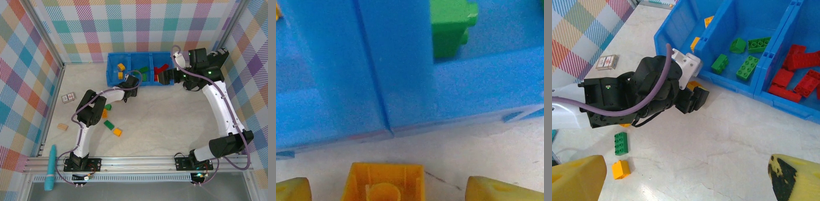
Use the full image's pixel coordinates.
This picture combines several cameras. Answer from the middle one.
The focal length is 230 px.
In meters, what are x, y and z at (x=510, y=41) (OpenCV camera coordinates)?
(0.050, -0.029, 0.119)

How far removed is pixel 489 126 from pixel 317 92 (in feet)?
0.28

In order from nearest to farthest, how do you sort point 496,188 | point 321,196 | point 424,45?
point 424,45 → point 496,188 → point 321,196

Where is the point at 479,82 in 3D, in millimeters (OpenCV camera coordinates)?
(18, -5, 61)

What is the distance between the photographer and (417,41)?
0.140 ft

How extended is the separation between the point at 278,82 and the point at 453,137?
9.5cm

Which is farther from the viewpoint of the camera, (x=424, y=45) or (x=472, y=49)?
(x=472, y=49)

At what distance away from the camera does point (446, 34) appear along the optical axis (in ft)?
0.31

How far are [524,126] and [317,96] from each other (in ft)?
0.32

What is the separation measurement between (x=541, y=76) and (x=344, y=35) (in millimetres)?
50

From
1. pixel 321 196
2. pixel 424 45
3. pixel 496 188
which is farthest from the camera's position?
pixel 321 196

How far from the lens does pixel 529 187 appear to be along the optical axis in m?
0.11

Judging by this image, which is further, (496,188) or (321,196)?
(321,196)

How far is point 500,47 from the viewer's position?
0.389ft

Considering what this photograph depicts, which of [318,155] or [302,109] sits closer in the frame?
[302,109]

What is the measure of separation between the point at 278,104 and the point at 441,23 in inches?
2.53

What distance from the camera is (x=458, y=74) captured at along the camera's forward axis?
0.06m

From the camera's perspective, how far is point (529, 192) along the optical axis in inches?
3.10

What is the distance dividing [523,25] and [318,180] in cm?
12.8

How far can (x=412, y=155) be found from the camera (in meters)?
0.11

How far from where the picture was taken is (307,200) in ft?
0.28

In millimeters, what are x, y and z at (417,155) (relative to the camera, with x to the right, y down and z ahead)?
(4, 26, 110)

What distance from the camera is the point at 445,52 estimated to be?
11.1 cm
